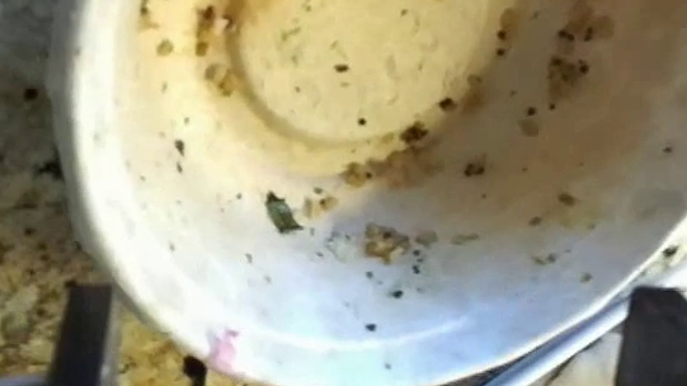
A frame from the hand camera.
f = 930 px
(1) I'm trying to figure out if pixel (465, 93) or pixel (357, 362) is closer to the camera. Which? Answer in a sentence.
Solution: When pixel (465, 93) and pixel (357, 362) are compared by distance to the camera, the closer is pixel (357, 362).
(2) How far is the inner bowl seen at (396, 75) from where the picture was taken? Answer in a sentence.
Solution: From where the picture was taken, the inner bowl seen at (396, 75) is about 30.2 cm away.
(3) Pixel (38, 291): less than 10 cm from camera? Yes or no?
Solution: no
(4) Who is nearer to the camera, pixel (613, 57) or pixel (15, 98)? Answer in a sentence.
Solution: The nearer to the camera, of pixel (613, 57) and pixel (15, 98), is pixel (15, 98).
